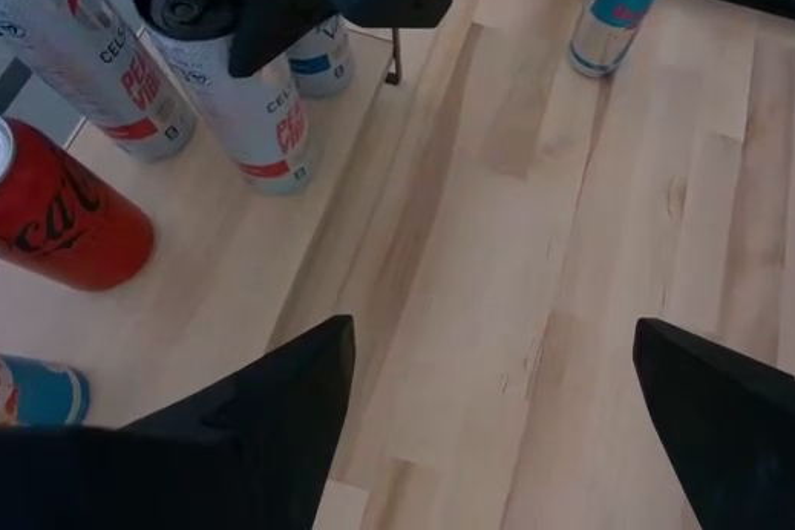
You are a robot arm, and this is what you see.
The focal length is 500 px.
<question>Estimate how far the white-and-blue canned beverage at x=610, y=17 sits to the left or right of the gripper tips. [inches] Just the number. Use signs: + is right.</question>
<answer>+4.2</answer>
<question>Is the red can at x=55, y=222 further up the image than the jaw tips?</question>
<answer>yes</answer>
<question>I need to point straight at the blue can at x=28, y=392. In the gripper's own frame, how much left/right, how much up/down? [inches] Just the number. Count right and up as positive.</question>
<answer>-9.5, -3.9</answer>
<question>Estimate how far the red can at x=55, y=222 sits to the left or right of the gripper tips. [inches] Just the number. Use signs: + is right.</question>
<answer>-8.7</answer>
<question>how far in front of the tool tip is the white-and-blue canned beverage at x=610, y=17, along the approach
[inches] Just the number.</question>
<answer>13.6</answer>
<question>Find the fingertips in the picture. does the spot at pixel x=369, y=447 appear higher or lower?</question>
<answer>lower</answer>
